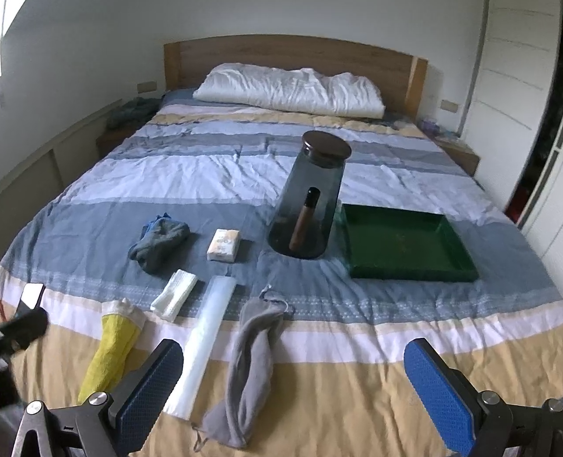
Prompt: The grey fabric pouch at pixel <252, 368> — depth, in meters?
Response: 0.358 meters.

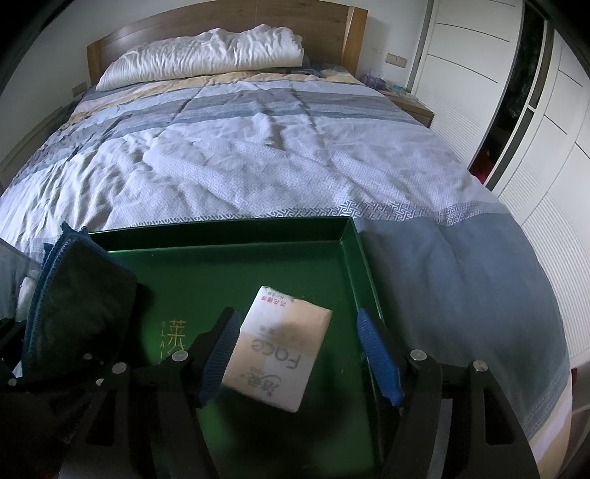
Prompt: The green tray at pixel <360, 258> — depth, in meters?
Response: 0.178 meters.

